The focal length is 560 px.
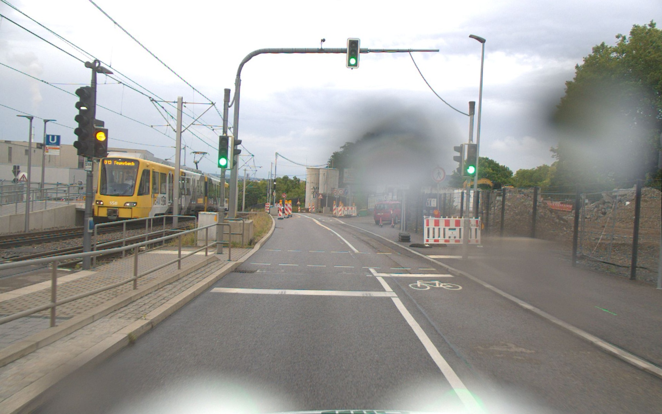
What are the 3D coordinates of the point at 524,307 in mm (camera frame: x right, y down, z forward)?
(2829, 1489, 8347)

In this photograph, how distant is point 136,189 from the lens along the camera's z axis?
2869 cm

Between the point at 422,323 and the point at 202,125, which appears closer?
the point at 422,323

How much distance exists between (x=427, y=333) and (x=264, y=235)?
17419mm

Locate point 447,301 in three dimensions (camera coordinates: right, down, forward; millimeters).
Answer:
(1763, 1481, 8875)

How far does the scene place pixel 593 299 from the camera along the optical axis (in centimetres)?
894

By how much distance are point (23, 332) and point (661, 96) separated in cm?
7888

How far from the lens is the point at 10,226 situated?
2262cm

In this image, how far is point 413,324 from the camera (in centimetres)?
723

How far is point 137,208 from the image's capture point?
28.7 meters

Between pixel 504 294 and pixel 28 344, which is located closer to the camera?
pixel 28 344

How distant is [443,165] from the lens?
850 inches

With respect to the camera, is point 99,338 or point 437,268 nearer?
point 99,338

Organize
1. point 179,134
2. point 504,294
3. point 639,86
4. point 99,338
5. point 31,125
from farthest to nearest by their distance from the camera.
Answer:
point 639,86
point 179,134
point 31,125
point 504,294
point 99,338

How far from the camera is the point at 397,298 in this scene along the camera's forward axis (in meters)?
9.12

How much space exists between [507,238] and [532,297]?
47.0 ft

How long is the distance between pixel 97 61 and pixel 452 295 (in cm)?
869

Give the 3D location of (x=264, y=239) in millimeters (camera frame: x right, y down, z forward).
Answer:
(-2745, 1298, 21200)

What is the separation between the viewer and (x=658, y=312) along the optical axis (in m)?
7.96

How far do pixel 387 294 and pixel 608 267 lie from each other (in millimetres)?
6986

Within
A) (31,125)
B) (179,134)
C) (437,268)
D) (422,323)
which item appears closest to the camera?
(422,323)

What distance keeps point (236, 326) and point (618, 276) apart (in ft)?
30.2

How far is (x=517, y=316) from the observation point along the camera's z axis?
7747 mm
